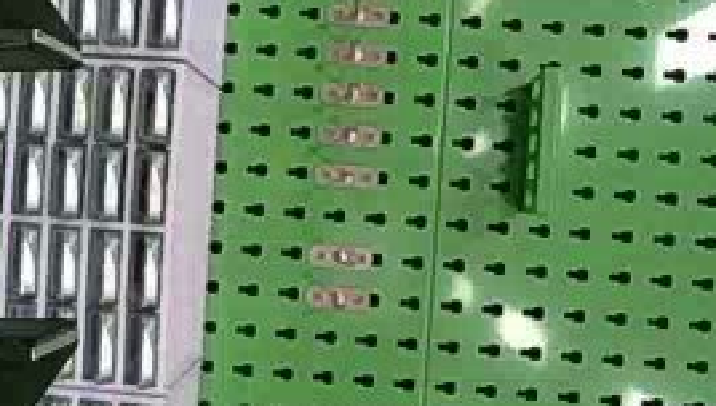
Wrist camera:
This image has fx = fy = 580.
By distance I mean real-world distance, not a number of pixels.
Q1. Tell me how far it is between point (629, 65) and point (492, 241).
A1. about 27.2 cm

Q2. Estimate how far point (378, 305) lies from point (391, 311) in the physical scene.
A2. about 1.9 cm

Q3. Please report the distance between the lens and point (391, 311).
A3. about 71.7 cm

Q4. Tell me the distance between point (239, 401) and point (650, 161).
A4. about 58.6 cm

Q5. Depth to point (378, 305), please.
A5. about 72.7 cm

